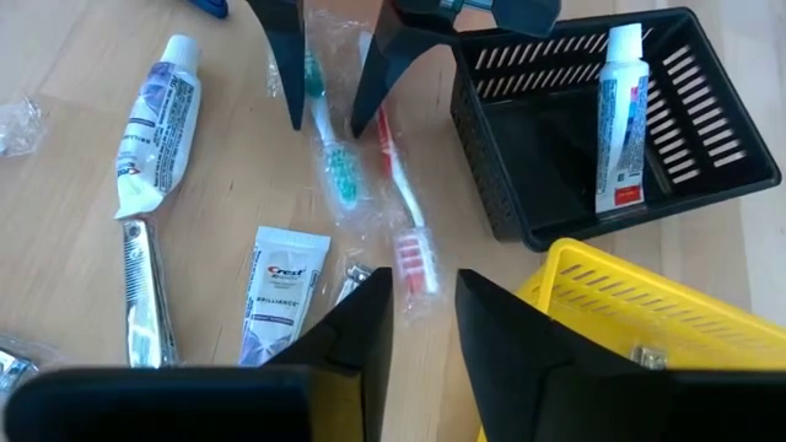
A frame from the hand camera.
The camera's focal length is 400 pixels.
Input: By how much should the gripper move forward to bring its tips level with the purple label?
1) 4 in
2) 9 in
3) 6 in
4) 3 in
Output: 1) 4 in
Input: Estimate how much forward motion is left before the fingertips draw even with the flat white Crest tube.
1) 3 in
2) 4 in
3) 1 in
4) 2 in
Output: 1) 3 in
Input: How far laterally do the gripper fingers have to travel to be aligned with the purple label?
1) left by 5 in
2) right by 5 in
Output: 1) left by 5 in
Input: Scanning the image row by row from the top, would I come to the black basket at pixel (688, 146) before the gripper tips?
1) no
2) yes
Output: 2) yes
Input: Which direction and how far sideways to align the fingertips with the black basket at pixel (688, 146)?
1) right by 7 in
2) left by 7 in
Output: 1) right by 7 in
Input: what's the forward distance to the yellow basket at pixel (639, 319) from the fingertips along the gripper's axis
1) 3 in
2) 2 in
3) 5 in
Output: 1) 3 in
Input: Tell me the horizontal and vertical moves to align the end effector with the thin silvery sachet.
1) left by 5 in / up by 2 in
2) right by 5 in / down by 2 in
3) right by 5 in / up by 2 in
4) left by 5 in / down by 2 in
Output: 4) left by 5 in / down by 2 in
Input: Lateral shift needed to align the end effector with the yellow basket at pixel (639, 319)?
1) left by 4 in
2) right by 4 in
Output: 2) right by 4 in
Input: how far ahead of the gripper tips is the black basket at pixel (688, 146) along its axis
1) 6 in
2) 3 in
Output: 1) 6 in
